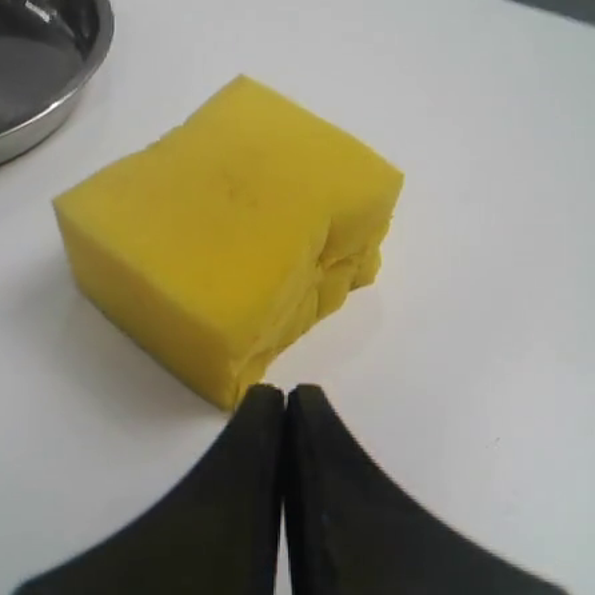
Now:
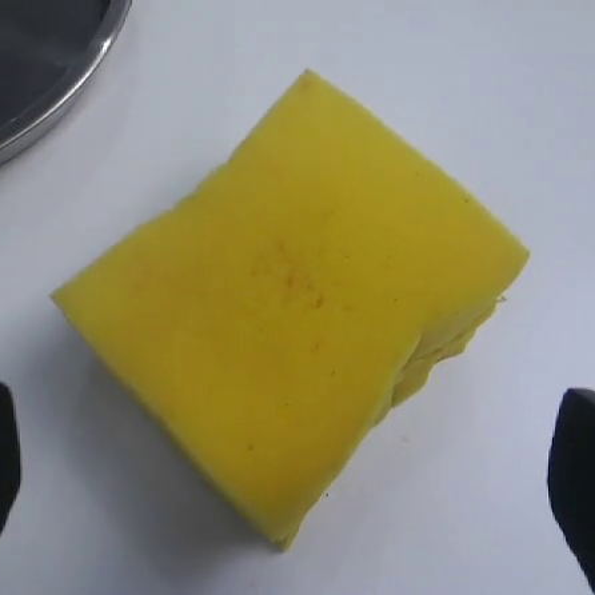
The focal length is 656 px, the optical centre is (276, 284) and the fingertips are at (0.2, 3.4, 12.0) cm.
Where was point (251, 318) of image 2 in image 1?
[204, 212]
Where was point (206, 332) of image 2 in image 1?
[170, 220]
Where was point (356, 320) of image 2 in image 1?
[282, 211]
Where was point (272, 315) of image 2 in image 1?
[220, 211]
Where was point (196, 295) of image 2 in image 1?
[163, 199]
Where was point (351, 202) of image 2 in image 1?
[275, 146]
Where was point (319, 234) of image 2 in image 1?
[252, 164]
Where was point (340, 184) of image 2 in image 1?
[267, 136]
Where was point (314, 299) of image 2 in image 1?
[250, 201]
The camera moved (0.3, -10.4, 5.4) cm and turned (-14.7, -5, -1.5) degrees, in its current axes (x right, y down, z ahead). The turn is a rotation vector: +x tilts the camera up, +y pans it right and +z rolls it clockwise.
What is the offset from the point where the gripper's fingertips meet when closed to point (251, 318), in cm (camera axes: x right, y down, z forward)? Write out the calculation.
Same point in image 1: (204, 212)
Lens distortion: small
Without the rotation = (204, 212) rotated by (14.7, 5, 1.5) degrees = (263, 32)
Parallax in y = 32 - 318 = -286 px
Pixels from centre = 32 - 284 = -252 px
Depth = (focal length * move down - pixels from centre * move ahead) / parallax = (656 * (-10.4) - (-252) * 5.4) / (-286) = (-6822.4 - (-1360.8)) / (-286) = -5461.6 / (-286) = 19.1 cm
Right of the camera = (x - centre x) * depth / focal length = (251 - 276) * 19.1 / 656 = -0.7 cm
Down from the camera = (y - centre y) * depth / focal length = (318 - 284) * 19.1 / 656 = 1.0 cm
From the fingertips = (right, down, depth) - fingertips = (-0.7, 1.0, 19.1) - (0.2, 3.4, 12.0) = (-0.9, -2.4, 7.1) cm
Would the fingertips close on that exact spot? no
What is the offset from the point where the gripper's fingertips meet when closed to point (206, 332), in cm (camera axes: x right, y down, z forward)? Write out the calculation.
Same point in image 1: (170, 220)
Lens distortion: small
Without the rotation = (170, 220) rotated by (14.7, 5, 1.5) degrees = (228, 41)
Parallax in y = 41 - 332 = -291 px
Pixels from centre = 41 - 284 = -243 px
Depth = (focal length * move down - pixels from centre * move ahead) / parallax = (656 * (-10.4) - (-243) * 5.4) / (-291) = (-6822.4 - (-1312.2)) / (-291) = -5510.2 / (-291) = 18.9 cm
Right of the camera = (x - centre x) * depth / focal length = (206 - 276) * 18.9 / 656 = -2.0 cm
Down from the camera = (y - centre y) * depth / focal length = (332 - 284) * 18.9 / 656 = 1.4 cm
From the fingertips = (right, down, depth) - fingertips = (-2.0, 1.4, 18.9) - (0.2, 3.4, 12.0) = (-2.2, -2.0, 6.9) cm
Would the fingertips close on that exact spot? no
